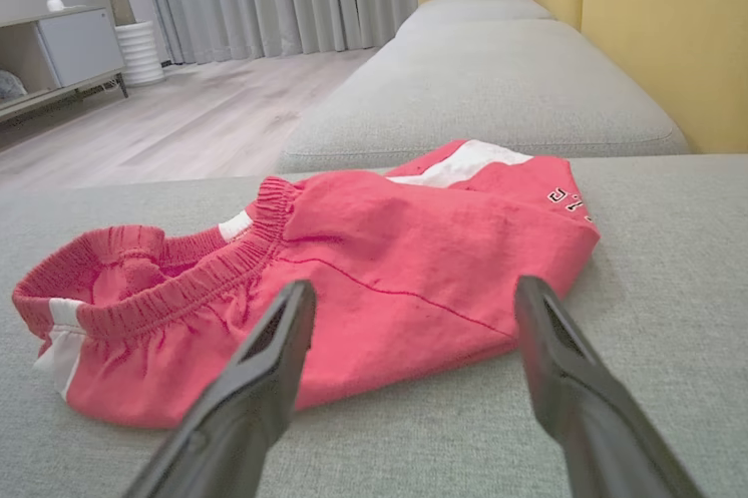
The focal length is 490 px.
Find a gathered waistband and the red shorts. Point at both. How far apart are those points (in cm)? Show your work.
Gathered waistband: pixel (187, 285), depth ~ 22.1 cm
Red shorts: pixel (368, 274), depth ~ 24.1 cm
Gap across the image ~ 8.0 cm
Depth gap = 24.1 - 22.1 = 2.0 cm
Total distance = sqrt(gap across the image**2 + depth gap**2) = sqrt(8.0**2 + 2.0**2) = 8.2 cm
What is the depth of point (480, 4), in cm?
195.2
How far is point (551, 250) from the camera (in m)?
0.243
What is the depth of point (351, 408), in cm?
21.1
